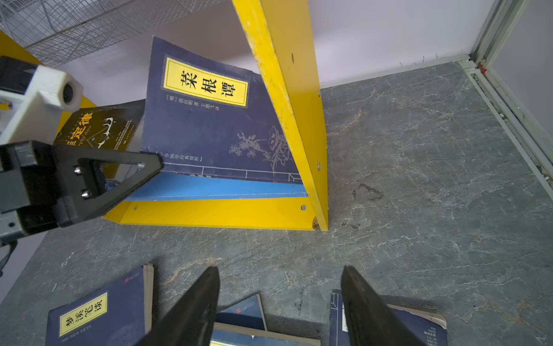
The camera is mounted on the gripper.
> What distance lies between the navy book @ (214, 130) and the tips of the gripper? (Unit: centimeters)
18.1
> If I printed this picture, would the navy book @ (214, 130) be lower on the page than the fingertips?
no
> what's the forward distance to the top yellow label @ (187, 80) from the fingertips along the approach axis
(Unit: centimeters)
18.0
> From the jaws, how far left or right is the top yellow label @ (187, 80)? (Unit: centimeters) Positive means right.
-10.3
